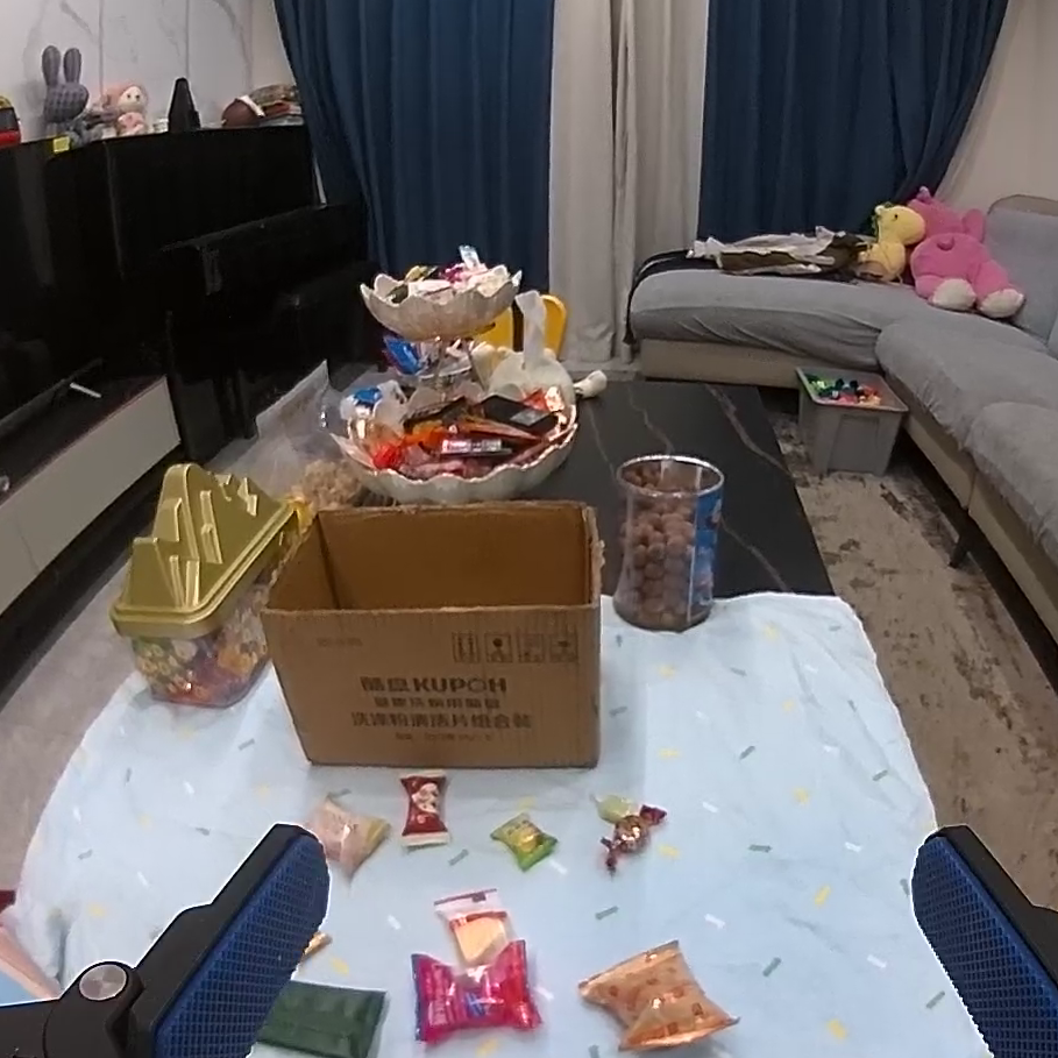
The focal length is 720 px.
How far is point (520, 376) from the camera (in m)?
1.020
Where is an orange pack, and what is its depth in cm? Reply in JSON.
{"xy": [657, 993], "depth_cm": 35.0}
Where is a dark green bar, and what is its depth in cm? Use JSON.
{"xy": [321, 1022], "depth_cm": 35.3}
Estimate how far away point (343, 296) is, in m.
2.272
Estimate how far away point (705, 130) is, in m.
2.290
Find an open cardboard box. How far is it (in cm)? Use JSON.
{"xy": [441, 630], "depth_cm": 44.9}
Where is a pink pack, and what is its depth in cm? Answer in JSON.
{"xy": [476, 993], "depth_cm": 36.0}
